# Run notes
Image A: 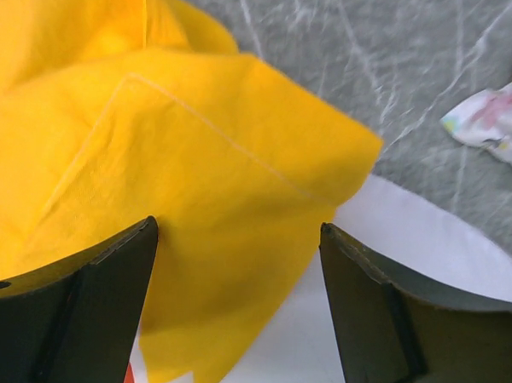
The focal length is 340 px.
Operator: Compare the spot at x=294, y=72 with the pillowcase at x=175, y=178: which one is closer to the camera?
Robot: the pillowcase at x=175, y=178
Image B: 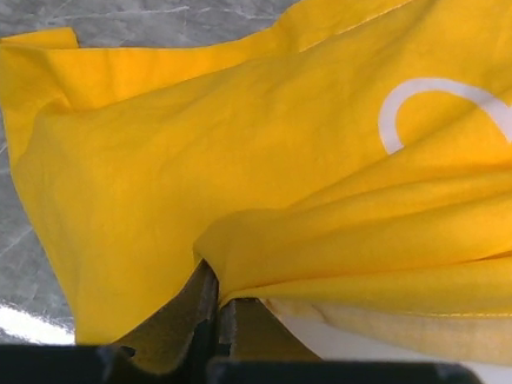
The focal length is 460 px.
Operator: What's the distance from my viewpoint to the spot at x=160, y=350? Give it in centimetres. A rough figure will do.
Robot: 7 centimetres
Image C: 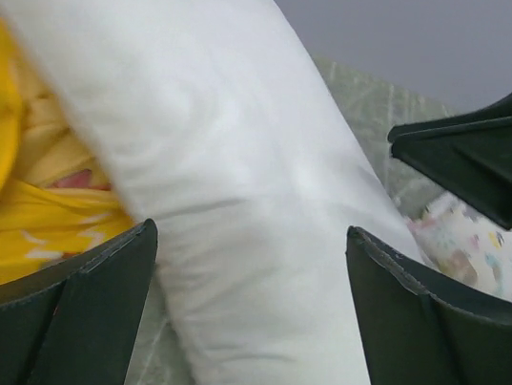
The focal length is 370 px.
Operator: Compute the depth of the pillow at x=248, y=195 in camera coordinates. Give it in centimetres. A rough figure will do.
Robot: 28 centimetres
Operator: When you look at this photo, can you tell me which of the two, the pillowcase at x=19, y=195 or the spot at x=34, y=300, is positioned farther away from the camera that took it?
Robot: the pillowcase at x=19, y=195
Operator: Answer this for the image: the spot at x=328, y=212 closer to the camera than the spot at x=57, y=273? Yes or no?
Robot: no
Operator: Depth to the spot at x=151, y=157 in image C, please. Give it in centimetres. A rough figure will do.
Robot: 29 centimetres
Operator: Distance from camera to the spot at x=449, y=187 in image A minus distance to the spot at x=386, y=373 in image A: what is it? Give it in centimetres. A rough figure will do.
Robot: 32 centimetres
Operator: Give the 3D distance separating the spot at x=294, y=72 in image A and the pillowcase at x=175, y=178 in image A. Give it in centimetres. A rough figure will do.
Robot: 27 centimetres
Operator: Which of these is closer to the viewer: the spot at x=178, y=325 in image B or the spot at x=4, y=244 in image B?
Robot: the spot at x=178, y=325 in image B
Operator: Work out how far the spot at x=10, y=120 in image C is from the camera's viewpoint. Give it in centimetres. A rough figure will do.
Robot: 35 centimetres
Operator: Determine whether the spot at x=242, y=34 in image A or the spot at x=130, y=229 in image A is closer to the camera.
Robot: the spot at x=130, y=229 in image A
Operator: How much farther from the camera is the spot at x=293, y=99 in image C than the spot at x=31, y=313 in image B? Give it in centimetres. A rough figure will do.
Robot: 6 centimetres
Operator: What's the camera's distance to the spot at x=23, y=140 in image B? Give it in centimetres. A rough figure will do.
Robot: 28 centimetres
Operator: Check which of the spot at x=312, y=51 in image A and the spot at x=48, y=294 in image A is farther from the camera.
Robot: the spot at x=312, y=51 in image A
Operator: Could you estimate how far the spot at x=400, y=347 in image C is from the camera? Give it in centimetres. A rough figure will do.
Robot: 9 centimetres
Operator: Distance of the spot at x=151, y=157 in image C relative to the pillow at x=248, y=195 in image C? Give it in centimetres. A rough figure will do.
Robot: 8 centimetres
